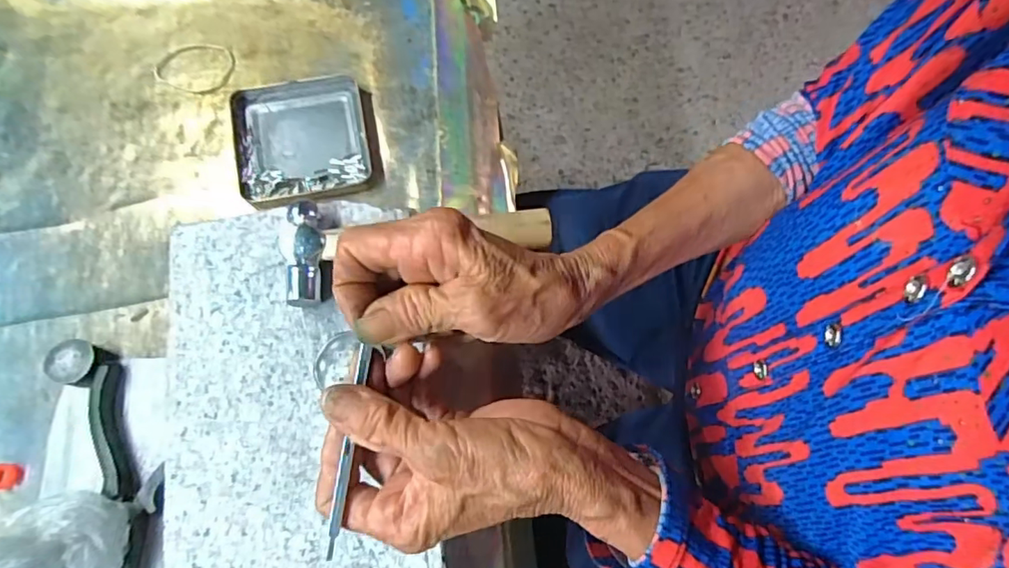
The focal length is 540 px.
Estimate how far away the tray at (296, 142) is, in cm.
42.4
